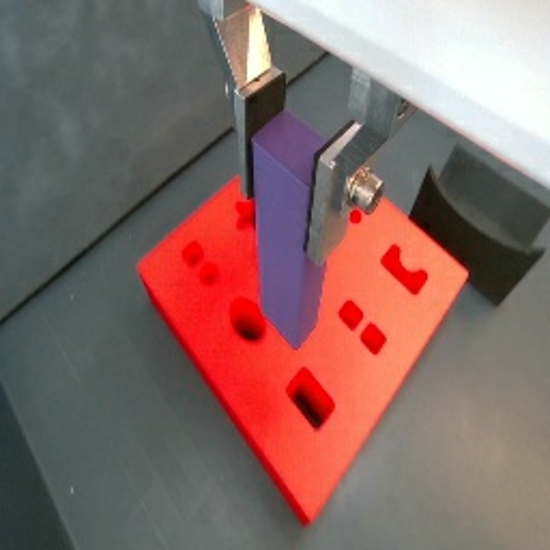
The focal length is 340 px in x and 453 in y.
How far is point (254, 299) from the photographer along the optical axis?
0.307m

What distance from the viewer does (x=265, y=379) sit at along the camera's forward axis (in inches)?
10.91

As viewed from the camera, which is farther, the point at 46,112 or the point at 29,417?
the point at 46,112

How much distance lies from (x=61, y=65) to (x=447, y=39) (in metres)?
0.417

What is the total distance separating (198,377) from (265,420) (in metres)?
0.094

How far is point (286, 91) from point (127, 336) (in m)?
0.359

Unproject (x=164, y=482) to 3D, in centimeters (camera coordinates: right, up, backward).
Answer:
(-9.0, -13.3, -29.0)

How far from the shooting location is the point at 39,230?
35.9cm

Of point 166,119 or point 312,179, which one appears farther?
point 166,119

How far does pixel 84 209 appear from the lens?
0.382 m

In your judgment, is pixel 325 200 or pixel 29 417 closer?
pixel 325 200

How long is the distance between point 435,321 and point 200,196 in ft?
0.943

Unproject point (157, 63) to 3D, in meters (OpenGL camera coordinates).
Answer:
(-0.137, 0.199, -0.413)

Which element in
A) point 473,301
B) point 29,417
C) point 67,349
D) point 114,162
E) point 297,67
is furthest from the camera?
point 297,67

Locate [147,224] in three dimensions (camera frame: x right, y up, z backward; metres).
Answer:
(-0.148, 0.048, -0.409)

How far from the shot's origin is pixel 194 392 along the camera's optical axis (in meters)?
0.323

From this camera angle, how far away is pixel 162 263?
1.063ft

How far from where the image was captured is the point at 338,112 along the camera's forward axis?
0.496 m

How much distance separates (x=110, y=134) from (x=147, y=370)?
214mm

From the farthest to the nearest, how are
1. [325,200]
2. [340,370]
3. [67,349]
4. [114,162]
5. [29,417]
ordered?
[114,162]
[67,349]
[29,417]
[340,370]
[325,200]

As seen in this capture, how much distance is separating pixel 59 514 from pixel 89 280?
0.582 ft

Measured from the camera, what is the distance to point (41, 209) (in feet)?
1.180

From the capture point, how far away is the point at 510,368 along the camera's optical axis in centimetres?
33.3
